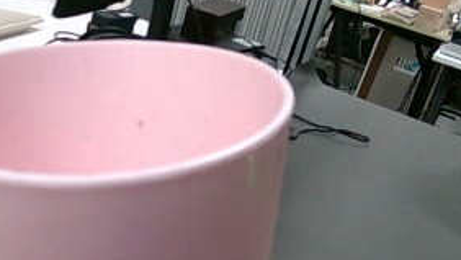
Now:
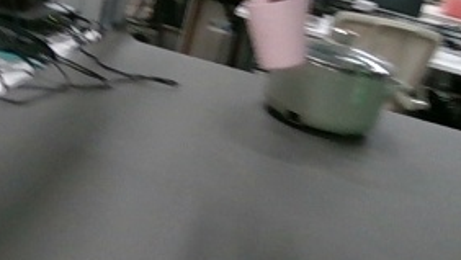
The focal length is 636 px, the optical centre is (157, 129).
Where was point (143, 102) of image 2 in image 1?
[330, 159]
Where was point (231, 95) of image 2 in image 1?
[430, 160]
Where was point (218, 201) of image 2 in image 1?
out of view
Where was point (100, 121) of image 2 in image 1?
[283, 179]
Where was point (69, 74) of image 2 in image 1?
hidden
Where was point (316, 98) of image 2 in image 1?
out of view
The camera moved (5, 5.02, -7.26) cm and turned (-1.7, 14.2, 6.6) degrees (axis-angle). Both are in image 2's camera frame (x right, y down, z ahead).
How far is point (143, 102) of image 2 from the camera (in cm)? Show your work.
Match in image 1: (330, 159)
Lens distortion: small
Corrected for the turn = (330, 159) rotated by (1.7, -14.2, -6.6) degrees = (170, 129)
Parallax in x = 170 − 143 = 27 px
Pixels from centre = 170 − 157 = 13 px
Depth = (focal length × move right − pixels from centre × move ahead) ÷ parallax = (636 × 5 − 13 × (-7.26)) ÷ 27 = (3180 − (-94.38)) ÷ 27 = 3274.38 ÷ 27 = 121.3 cm
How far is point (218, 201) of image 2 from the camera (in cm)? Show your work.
Match in image 1: out of view, so can't triangulate
Depth ≈ 86.9 cm
